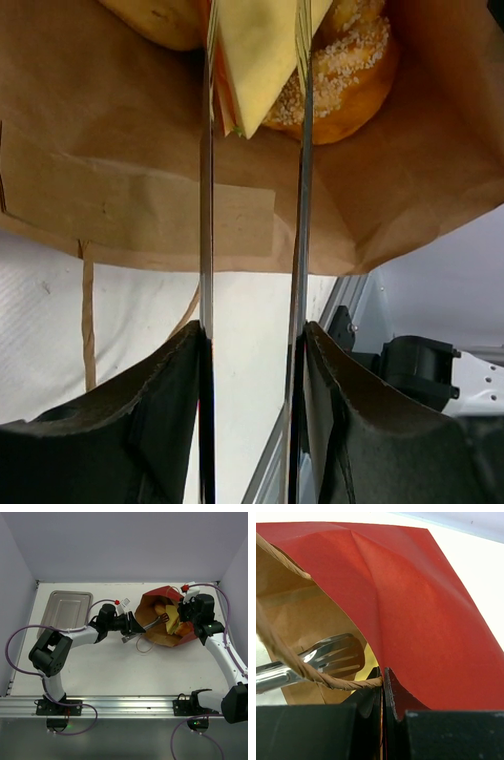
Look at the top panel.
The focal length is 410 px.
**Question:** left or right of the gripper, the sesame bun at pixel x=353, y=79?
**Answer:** Right.

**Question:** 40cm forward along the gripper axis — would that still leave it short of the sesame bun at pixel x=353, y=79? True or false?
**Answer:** False.

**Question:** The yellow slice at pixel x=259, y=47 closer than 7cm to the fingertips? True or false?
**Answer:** False.

